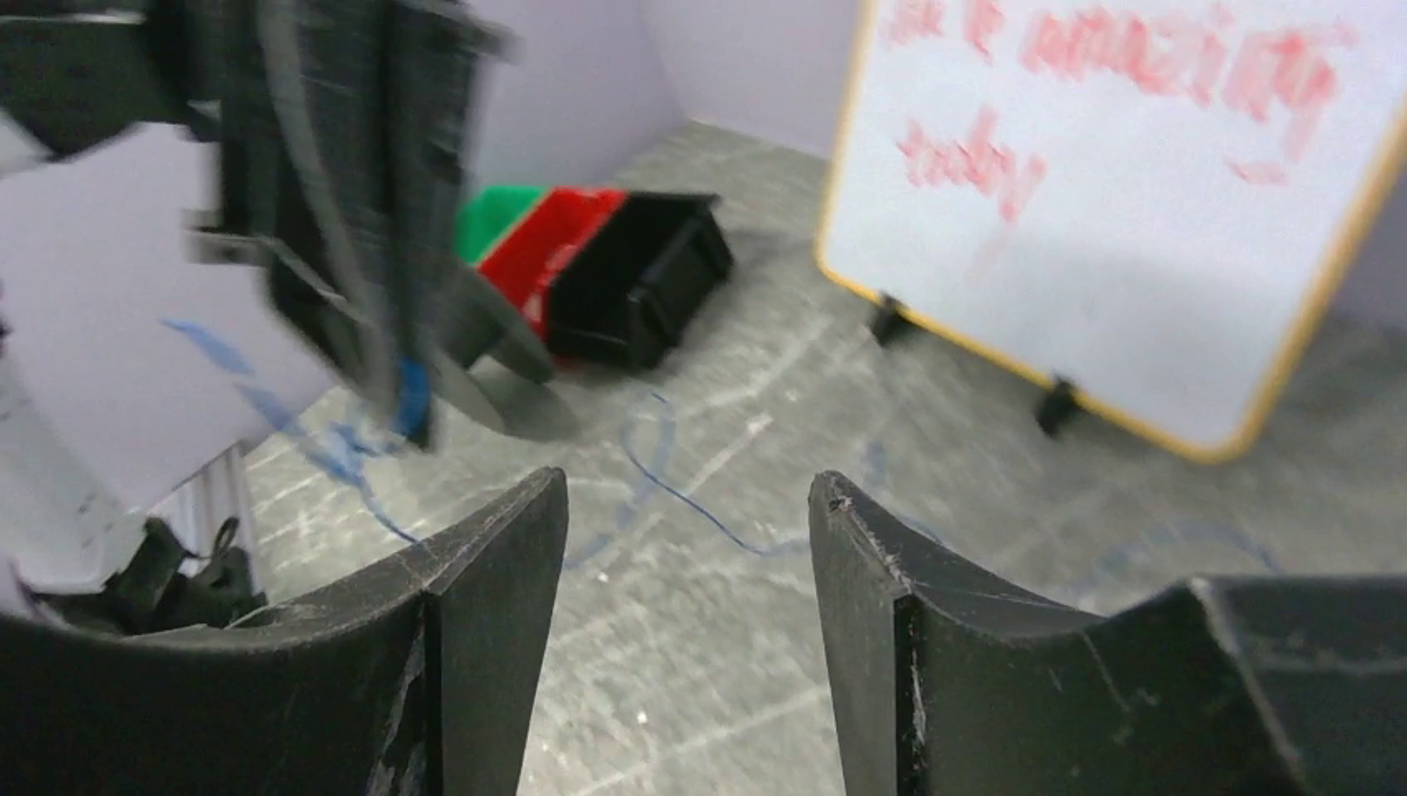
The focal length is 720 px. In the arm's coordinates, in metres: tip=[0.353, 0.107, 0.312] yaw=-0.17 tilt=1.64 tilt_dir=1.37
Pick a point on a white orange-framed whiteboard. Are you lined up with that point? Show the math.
White orange-framed whiteboard: pixel (1115, 166)
Going straight down, the gripper lands: below the picture
Error right in the picture: about 0.189 m
Error up in the picture: about 0.292 m
Picture right, in the arm's axes = (cos(yaw), sin(yaw)) = (cos(-0.17), sin(-0.17)) = (0.986, -0.169)
Picture up, in the arm's axes = (-sin(yaw), cos(yaw)) = (0.169, 0.986)
Move = error right * picture right + error up * picture up = 0.189 * (0.986, -0.169) + 0.292 * (0.169, 0.986) = (0.236, 0.256) m
Target = tip + move = (0.353, 0.107) + (0.236, 0.256) = (0.589, 0.363) m
Distance to move = sqrt(0.236^2 + 0.256^2) = 0.348 m
Lined up (within 0.02 m)? 0.348 >= 0.02, so no
